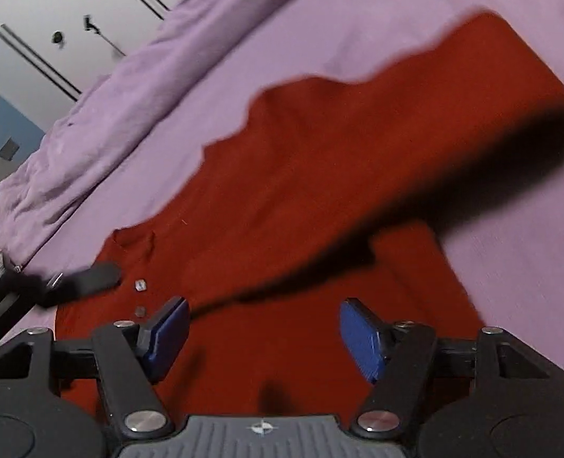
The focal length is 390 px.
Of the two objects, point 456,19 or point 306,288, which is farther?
point 456,19

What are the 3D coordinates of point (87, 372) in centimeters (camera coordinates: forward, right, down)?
(8.6, -4.8, 3.7)

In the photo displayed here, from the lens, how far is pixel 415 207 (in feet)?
0.652

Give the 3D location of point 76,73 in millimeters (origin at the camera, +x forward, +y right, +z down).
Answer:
(2120, -1290, -975)

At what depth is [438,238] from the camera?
18.4cm

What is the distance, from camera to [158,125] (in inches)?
29.06

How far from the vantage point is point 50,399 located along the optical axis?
0.057 m

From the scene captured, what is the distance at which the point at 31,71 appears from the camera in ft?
6.779

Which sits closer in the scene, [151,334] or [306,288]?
[151,334]

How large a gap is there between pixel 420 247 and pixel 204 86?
1.951 ft

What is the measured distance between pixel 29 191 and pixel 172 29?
63.1 centimetres

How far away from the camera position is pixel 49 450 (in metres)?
0.045

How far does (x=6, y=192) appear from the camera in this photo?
42.65 inches

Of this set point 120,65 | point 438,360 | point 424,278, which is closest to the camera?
point 438,360

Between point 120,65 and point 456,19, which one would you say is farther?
point 120,65

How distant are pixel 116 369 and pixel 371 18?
415 mm

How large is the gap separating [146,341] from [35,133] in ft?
9.428

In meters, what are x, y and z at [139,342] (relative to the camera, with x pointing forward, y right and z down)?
(0.093, -0.036, 0.029)

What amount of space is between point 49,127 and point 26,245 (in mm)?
1822

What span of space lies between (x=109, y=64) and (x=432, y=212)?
242.2cm

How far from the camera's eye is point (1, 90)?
2136 millimetres

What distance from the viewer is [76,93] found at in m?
2.207

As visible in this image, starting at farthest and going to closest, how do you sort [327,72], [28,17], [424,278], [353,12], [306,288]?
[28,17] → [353,12] → [327,72] → [306,288] → [424,278]
